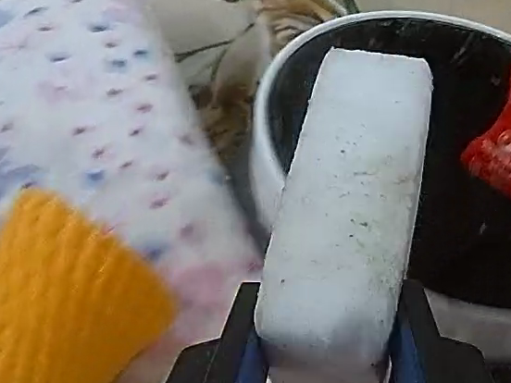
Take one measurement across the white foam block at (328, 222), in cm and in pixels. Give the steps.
True size ≈ 2.7 cm
Edge pixels: (278, 213), (411, 239)
Size in pixels = √((411 - 278)² + (239 - 213)²) = 136 px
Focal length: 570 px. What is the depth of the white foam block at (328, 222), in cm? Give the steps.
Depth = focal length · true size / size in pixels = 570 · 2.7 / 136 = 11.3 cm
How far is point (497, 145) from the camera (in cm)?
20.0
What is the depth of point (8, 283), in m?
0.15
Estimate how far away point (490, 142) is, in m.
0.20
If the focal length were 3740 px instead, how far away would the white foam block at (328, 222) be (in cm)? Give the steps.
Depth = focal length · true size / size in pixels = 3740 · 2.7 / 136 = 74.2 cm
